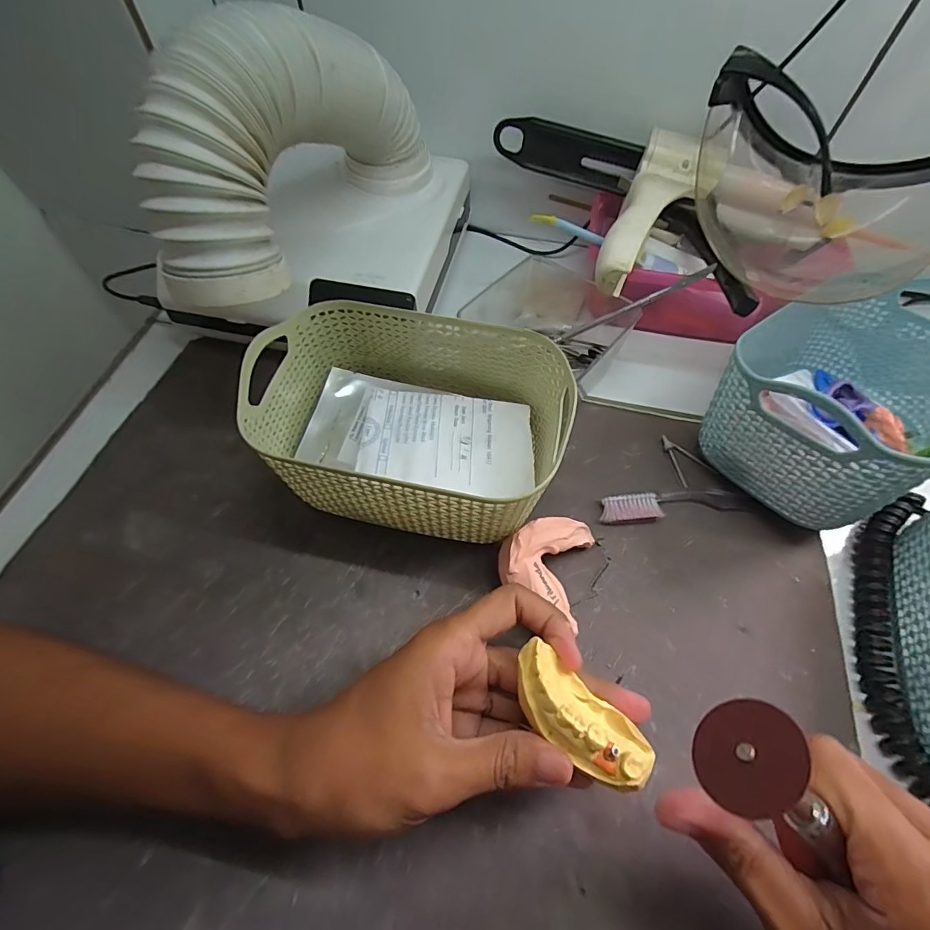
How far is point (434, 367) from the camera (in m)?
0.239
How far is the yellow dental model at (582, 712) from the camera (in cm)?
18.8
